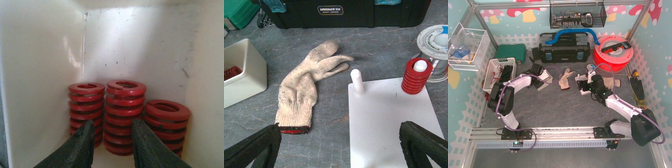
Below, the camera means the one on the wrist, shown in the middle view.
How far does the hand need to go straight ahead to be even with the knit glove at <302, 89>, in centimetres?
I'd say 14.5 centimetres.
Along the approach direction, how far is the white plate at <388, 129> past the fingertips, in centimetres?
Around 6.9 centimetres forward.
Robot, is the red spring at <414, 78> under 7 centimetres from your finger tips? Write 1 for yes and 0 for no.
0
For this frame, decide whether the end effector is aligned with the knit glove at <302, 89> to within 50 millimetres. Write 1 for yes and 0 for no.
0
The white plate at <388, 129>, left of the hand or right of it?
I'm going with right.
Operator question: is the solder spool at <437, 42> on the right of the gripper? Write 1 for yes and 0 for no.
1
